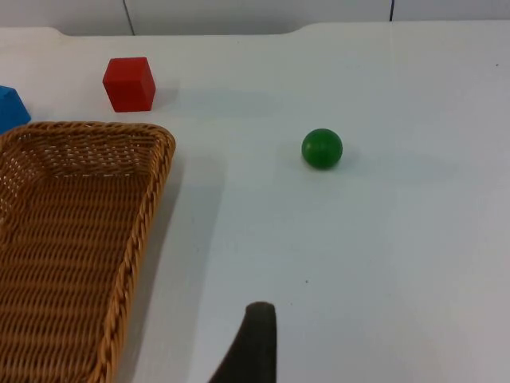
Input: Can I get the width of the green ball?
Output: 4.4 centimetres.
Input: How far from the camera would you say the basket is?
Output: 45.9 centimetres.
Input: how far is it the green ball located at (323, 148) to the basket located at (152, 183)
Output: 18.3 centimetres.
